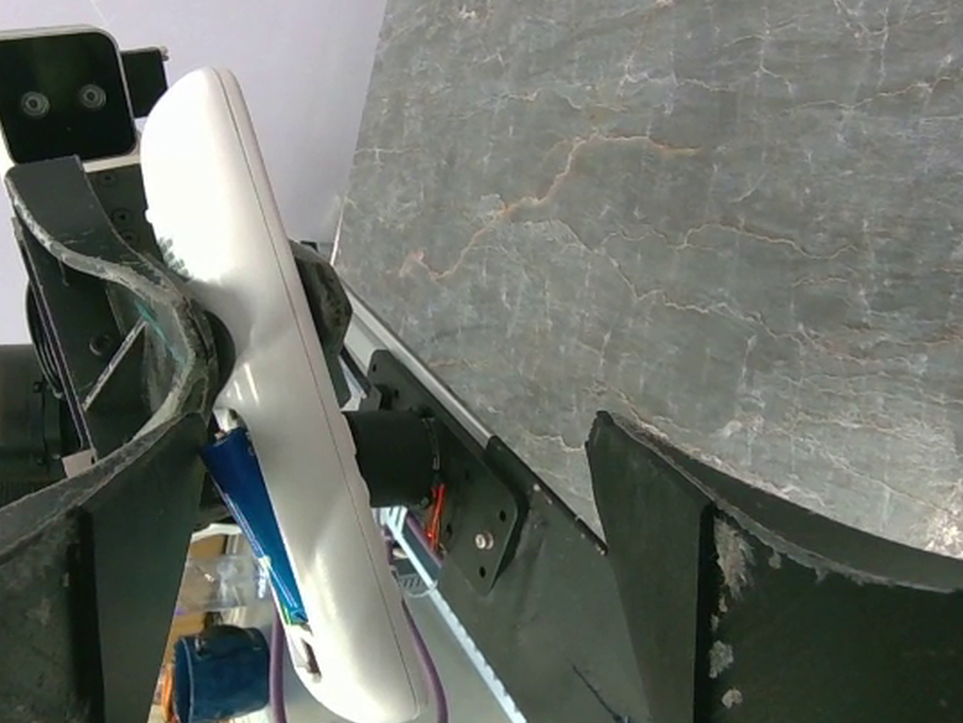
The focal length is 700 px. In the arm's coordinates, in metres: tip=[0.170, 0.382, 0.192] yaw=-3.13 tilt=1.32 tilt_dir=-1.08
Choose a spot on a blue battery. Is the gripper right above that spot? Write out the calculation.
Blue battery: pixel (259, 533)
Where the gripper would land: (395, 429)
Offset right in the image ≈ -0.013 m
Offset up in the image ≈ -0.021 m
Image right, in the arm's axes = (cos(yaw), sin(yaw)) = (cos(-3.13), sin(-3.13)) = (-1.000, -0.012)
Image up, in the arm's axes = (-sin(yaw), cos(yaw)) = (0.012, -1.000)
Move = offset right × image right + offset up × image up = -0.013 × (-1.000, -0.012) + (-0.021) × (0.012, -1.000) = (0.013, 0.021) m
New position = tip + move = (0.170, 0.382) + (0.013, 0.021) = (0.183, 0.403) m
Distance to move = √(0.013² + 0.021²) = 0.025 m
Lined up (within 0.02 m)? 0.025 ≥ 0.02, so no
